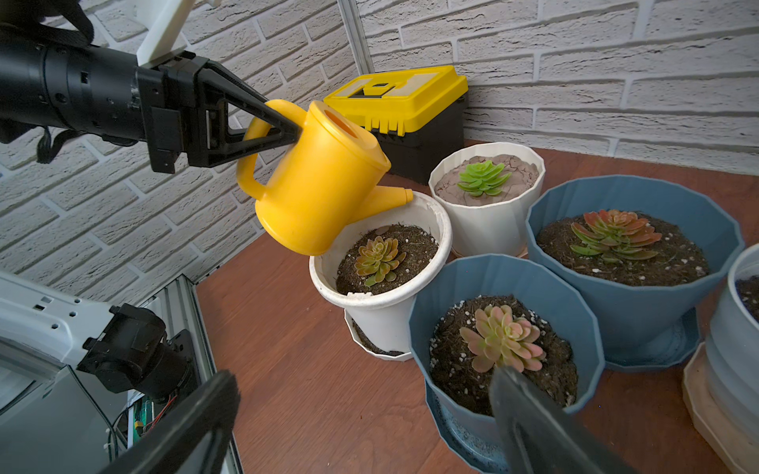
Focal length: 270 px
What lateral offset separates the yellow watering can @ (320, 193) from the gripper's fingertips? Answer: left 0.045 m
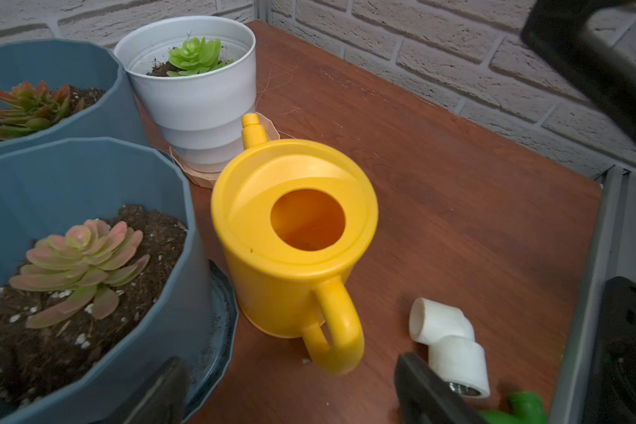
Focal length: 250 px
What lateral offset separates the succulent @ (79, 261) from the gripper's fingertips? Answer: left 0.118 m
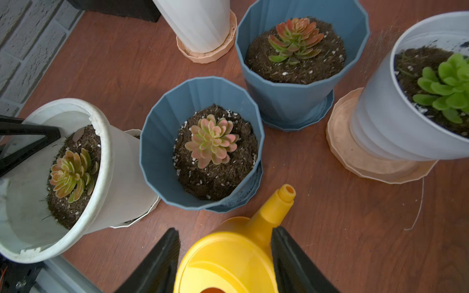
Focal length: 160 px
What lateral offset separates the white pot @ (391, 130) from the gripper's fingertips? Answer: right 0.165 m
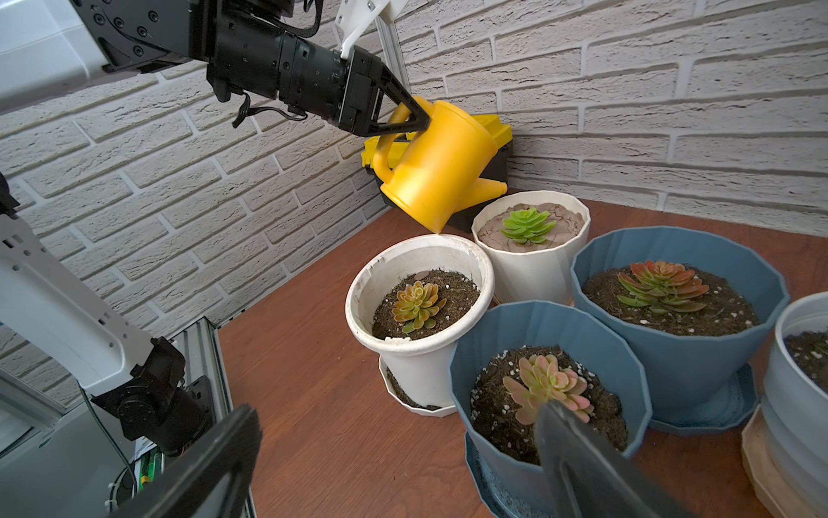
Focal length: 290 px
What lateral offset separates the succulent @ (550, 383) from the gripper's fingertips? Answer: right 0.119 m
